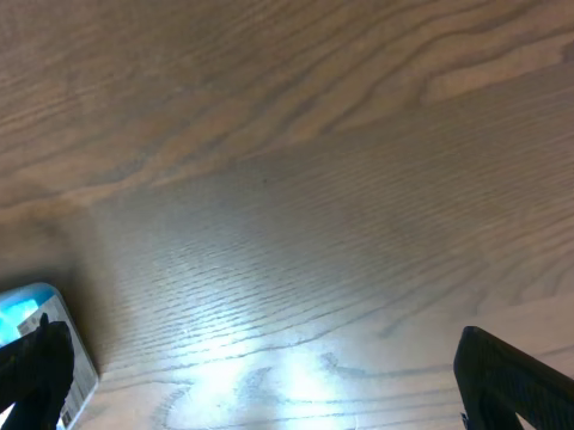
Identify whichever of the point at [36, 160] and the point at [390, 385] lies farther from the camera.
Answer:
the point at [390, 385]
Distance of the point at [197, 209] from the lens?
Answer:
31.0 cm
Need depth of the point at [518, 161] from the camera.
Answer:
30.3 cm
What is the direct line distance between the point at [36, 160] and the point at [16, 366]?
Answer:
28.3 cm
What's the distance to the point at [16, 366] from the camera position?
Answer:
7.2 cm
What's the depth of the point at [336, 245] in this frame?
Answer:
31.7 cm
How far back from the lens is the point at [376, 255]?
Answer:
31.9 cm
What's the straight distance from the point at [518, 161] over to the point at [390, 385]?
Answer:
21.2 cm
